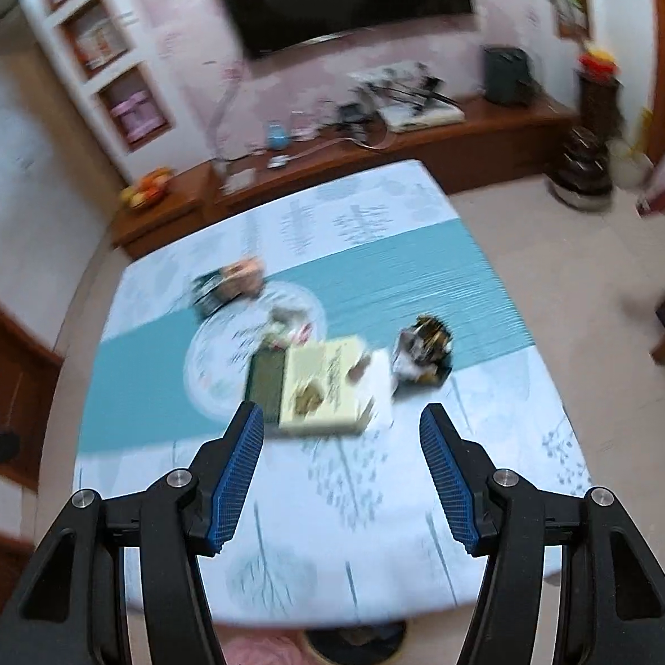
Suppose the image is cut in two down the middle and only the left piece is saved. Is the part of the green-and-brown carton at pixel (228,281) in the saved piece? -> Yes.
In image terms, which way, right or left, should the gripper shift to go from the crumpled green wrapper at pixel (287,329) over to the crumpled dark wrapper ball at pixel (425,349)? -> Right.
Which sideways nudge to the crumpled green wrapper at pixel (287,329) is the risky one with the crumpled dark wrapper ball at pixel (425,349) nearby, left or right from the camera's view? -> Right.
